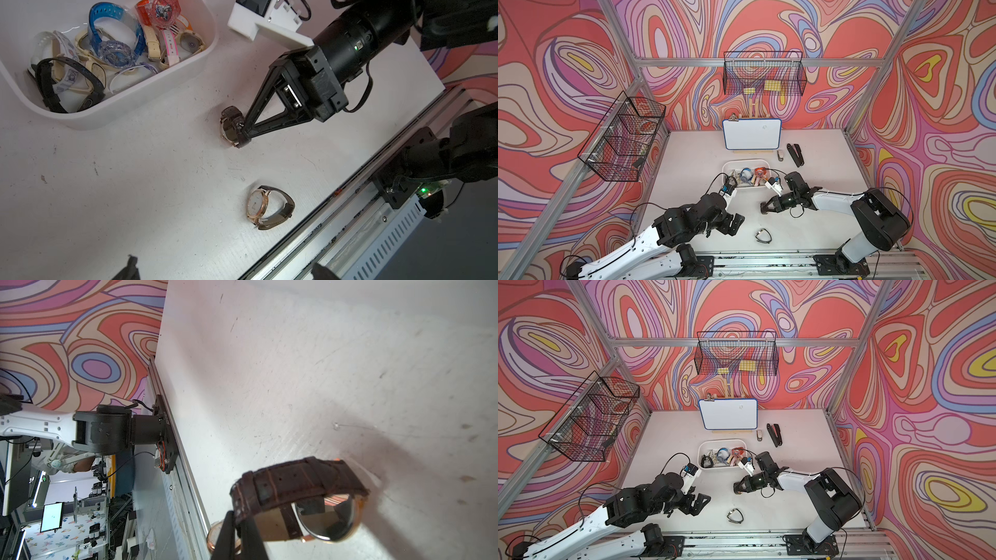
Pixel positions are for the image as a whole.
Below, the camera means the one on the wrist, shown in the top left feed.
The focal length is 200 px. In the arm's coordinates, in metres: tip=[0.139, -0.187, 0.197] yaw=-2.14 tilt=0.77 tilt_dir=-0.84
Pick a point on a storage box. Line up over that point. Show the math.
Storage box: at (120, 110)
Spot straight below the gripper: (187, 242)
Error right in the image: about -0.094 m
Error up in the image: about 0.152 m
Image right, in the arm's axes = (cos(yaw), sin(yaw)) = (cos(-2.14), sin(-2.14)) = (-0.539, -0.842)
Image up, in the arm's axes = (-sin(yaw), cos(yaw)) = (0.842, -0.539)
Move = error right * image right + error up * image up = -0.094 * (-0.539, -0.842) + 0.152 * (0.842, -0.539) = (0.179, -0.003) m
New position = tip + move = (0.139, -0.187) + (0.179, -0.003) = (0.318, -0.190) m
Distance to move = sqrt(0.179^2 + (-0.003)^2) = 0.179 m
Lined up already (within 0.02 m)? 0.179 >= 0.02, so no
